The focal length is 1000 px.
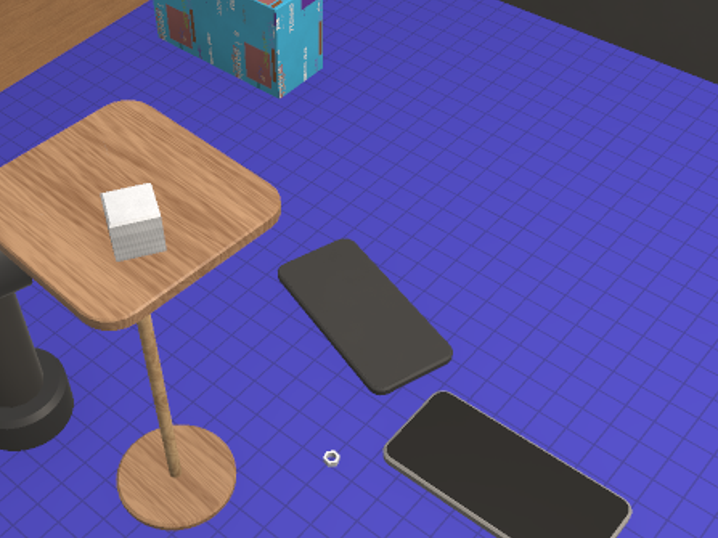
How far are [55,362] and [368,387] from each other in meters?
0.22

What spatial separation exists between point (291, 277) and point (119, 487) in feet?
0.73

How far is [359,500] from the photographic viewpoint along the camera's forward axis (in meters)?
0.66

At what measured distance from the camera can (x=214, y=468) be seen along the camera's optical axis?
66.2 centimetres

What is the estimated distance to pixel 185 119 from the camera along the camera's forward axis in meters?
0.93

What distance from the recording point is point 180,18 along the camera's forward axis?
3.222ft

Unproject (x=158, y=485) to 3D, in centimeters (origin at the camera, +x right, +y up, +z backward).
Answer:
(-13.3, -14.4, -65.1)

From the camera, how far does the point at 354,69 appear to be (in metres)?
0.99

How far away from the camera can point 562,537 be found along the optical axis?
2.088 feet

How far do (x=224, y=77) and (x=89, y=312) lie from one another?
587 millimetres

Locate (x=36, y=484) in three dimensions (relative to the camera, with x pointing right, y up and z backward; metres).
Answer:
(-0.219, -0.146, -0.657)

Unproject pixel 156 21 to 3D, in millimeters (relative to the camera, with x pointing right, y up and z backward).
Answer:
(-204, 250, -1011)

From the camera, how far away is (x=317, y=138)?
36.09 inches

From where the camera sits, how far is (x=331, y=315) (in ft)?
2.49

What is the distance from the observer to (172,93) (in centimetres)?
96.1
